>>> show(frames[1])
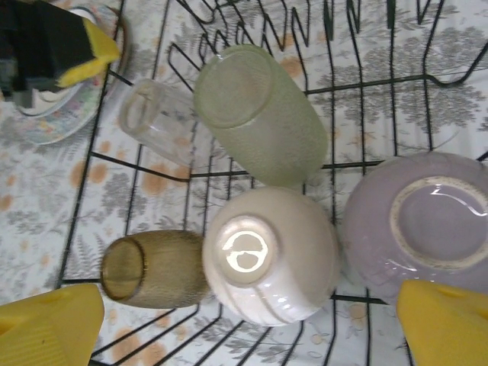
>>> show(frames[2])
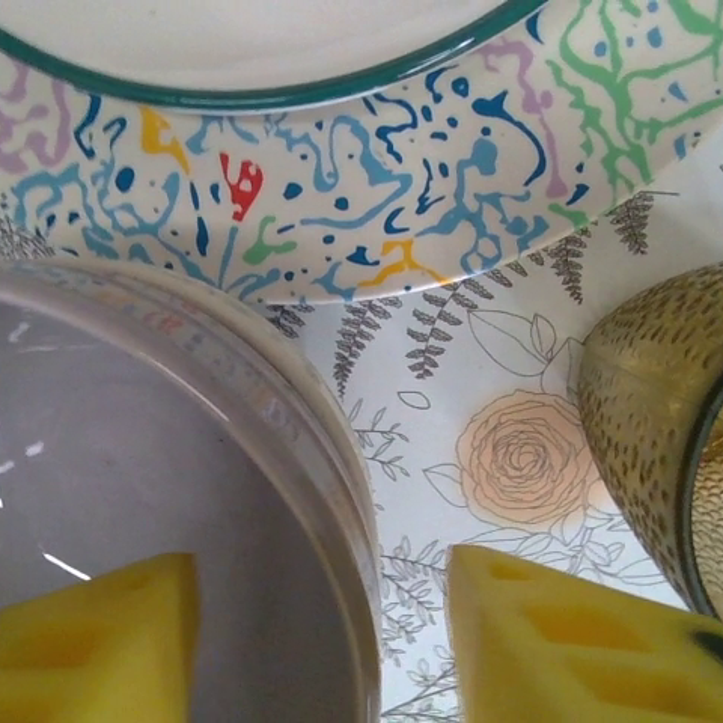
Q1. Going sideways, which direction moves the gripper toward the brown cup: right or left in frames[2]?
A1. right

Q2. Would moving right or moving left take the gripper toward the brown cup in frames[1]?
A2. left

